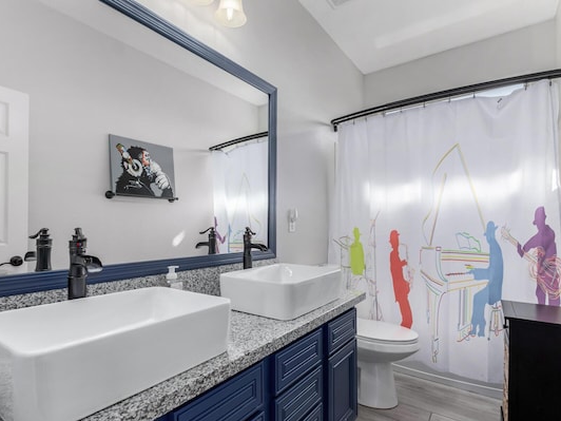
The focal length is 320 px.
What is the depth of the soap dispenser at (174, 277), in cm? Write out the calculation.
Edges: (170, 265), (176, 288)
True span ≈ 9.5 cm
Apparent span = √((176 − 170)² + (288 − 265)²) = 24 px
Distance from the camera = focal length × true span ÷ apparent span = 320 × 9.5 ÷ 24 = 126.7 cm
